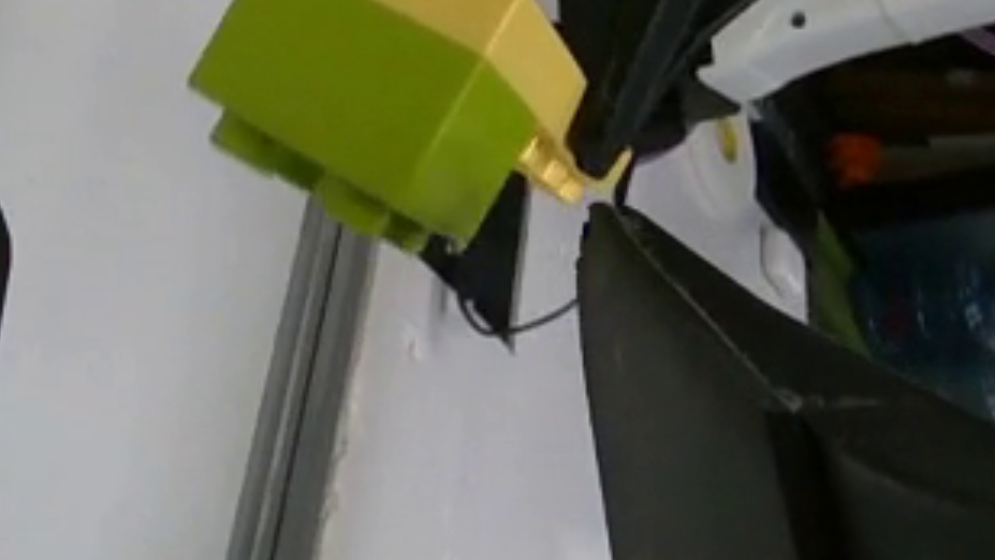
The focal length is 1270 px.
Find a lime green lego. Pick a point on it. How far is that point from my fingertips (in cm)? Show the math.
Where the fingertips would meet: pixel (273, 233), depth ≈ 14.9 cm
Lime green lego: pixel (349, 98), depth ≈ 14.3 cm
Ahead = object depth − fingertip depth = 14.3 − 14.9 = -0.6 cm
Right of the fingertips ≈ 0.9 cm
Down from the fingertips ≈ -1.6 cm
Distance = √(ahead² + right² + down²) = √((-0.6)² + 0.9² + (-1.6)²) = 1.9 cm
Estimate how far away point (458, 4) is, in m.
0.141
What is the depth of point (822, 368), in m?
0.093
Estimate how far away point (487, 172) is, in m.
0.150
